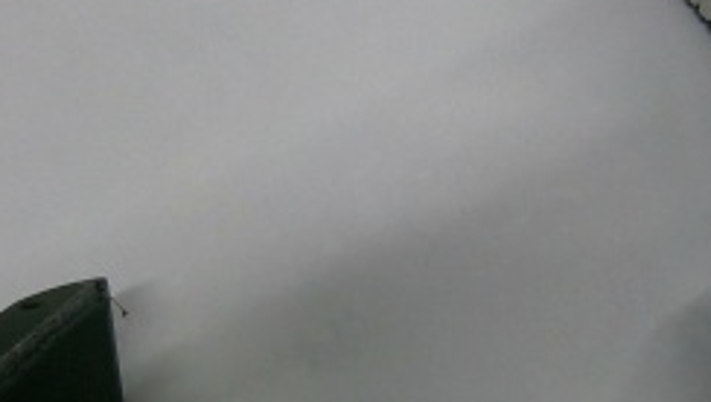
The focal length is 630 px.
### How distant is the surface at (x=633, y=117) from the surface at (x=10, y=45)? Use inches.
5.0 inches

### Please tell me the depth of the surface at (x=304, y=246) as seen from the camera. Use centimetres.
9.8 centimetres

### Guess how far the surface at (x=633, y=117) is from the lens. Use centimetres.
10.8 centimetres

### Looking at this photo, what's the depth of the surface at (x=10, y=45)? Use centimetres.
14.1 centimetres

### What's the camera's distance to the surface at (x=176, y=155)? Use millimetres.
127 millimetres

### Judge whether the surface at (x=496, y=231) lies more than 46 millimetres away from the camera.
yes

